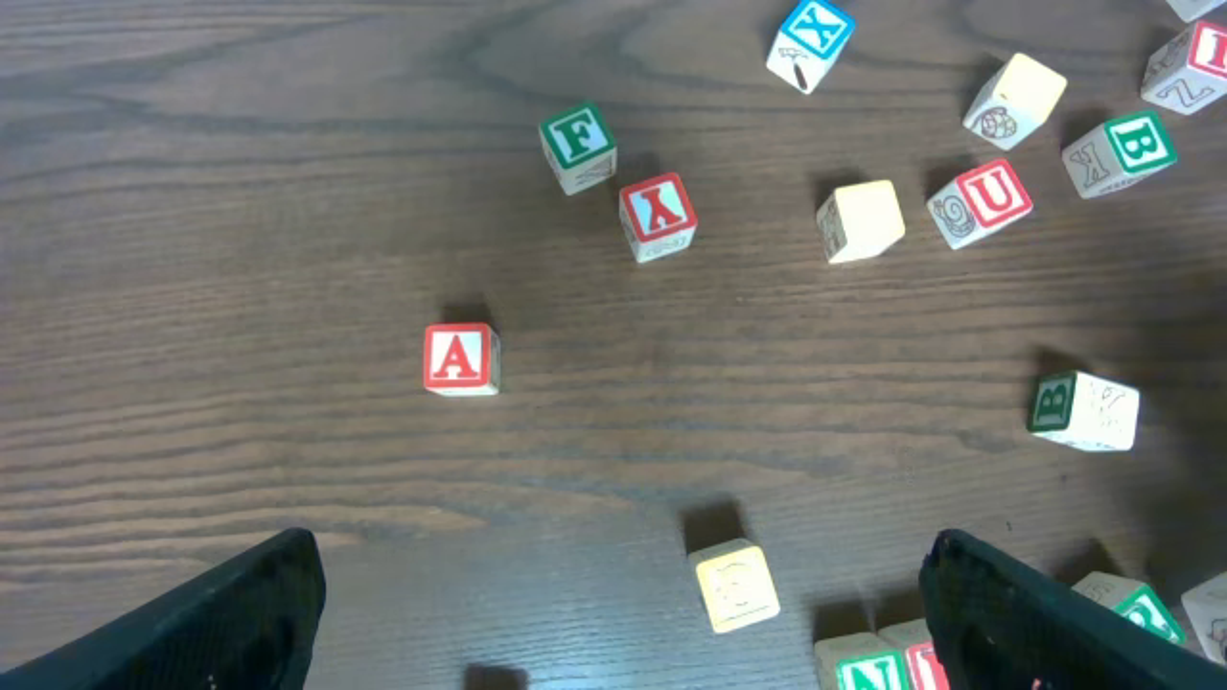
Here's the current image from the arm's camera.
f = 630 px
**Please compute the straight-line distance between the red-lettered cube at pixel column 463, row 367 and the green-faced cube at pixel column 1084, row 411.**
28.8 cm

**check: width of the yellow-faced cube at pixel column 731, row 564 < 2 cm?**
No

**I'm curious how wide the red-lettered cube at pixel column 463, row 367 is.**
3.4 cm

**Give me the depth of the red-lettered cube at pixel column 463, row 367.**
28.6 cm

